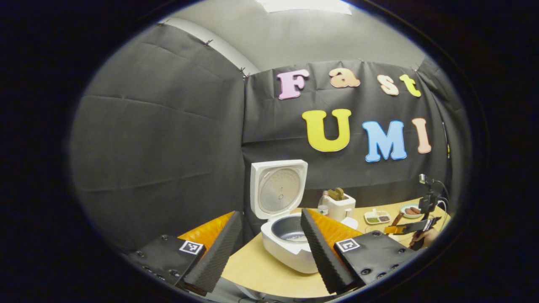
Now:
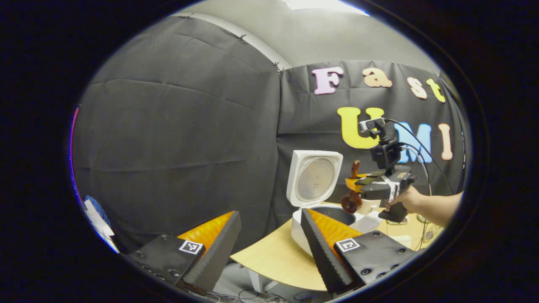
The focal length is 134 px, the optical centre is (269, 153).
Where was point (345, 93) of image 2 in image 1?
[310, 96]
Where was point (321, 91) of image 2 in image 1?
[286, 96]
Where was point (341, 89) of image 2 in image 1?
[306, 92]
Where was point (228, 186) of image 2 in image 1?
[195, 201]
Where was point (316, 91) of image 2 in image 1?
[280, 96]
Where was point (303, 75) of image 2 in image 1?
[268, 80]
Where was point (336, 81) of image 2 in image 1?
[301, 85]
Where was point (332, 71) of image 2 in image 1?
[298, 74]
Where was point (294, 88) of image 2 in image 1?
[258, 94]
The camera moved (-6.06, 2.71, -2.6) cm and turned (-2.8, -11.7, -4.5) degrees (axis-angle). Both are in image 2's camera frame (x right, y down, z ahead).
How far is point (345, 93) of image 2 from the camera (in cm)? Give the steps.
In image 1: (310, 96)
Lens distortion: too large to triangulate
Depth by eye ~ 86.5 cm
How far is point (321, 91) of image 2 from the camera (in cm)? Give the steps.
In image 1: (286, 96)
Lens distortion: too large to triangulate
Depth by eye ~ 99.4 cm
